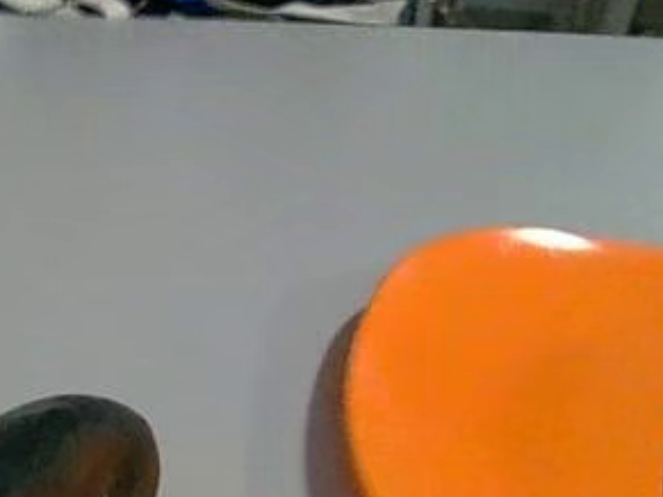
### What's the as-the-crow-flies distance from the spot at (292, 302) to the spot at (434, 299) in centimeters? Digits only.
4.4

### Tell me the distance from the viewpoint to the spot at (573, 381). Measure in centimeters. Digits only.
25.5

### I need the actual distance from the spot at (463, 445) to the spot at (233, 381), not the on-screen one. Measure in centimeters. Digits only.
6.2

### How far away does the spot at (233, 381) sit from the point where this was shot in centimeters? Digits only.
23.9

